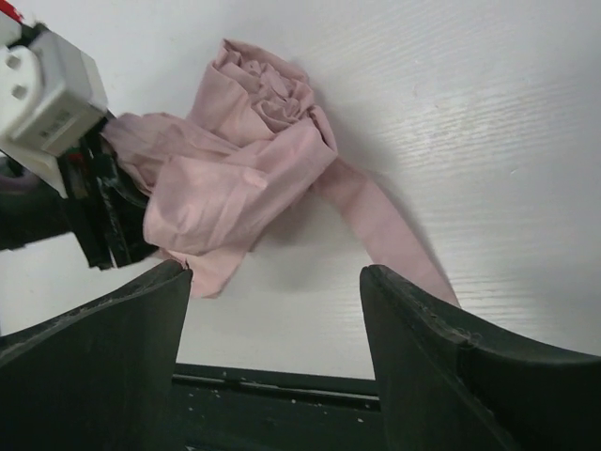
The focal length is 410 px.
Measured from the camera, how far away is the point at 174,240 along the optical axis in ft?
0.677

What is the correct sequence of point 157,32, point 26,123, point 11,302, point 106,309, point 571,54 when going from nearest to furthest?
point 106,309 → point 26,123 → point 571,54 → point 157,32 → point 11,302

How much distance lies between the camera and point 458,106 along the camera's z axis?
0.774ft

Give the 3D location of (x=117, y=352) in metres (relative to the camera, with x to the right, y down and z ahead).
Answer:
(-0.039, 0.027, 0.084)

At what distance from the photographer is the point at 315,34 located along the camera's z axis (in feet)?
0.916

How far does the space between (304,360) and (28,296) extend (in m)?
0.456

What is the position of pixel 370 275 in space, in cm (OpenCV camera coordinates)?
(2.3, 1.7, 13.6)

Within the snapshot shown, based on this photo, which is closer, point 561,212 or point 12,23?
point 12,23

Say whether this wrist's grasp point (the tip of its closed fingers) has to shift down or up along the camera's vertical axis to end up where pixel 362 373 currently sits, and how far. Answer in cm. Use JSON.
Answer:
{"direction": "down", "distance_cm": 8.5}

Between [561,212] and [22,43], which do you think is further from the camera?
[561,212]

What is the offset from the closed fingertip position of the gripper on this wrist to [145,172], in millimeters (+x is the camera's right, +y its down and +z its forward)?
(-80, -48, 81)

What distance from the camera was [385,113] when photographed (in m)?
0.259

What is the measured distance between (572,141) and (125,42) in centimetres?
38.5

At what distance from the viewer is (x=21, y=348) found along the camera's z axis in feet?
0.200

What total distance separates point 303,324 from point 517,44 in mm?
223

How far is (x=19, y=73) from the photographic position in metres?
0.166

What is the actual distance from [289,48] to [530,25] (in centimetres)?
15.1

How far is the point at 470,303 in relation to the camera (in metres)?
0.243

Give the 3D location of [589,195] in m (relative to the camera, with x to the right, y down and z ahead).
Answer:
(0.144, -0.015, 0.208)

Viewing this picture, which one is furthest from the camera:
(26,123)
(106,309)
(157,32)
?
(157,32)

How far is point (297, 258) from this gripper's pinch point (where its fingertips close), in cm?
15.6

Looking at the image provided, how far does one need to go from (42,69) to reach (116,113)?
0.834ft

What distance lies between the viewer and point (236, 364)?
34.8 centimetres

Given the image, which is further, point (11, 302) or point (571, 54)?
point (11, 302)

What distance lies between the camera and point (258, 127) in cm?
23.6

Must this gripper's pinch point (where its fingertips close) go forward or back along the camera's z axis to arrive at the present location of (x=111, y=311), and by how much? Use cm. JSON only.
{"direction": "back", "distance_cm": 5.7}

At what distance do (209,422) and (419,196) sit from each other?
0.921ft
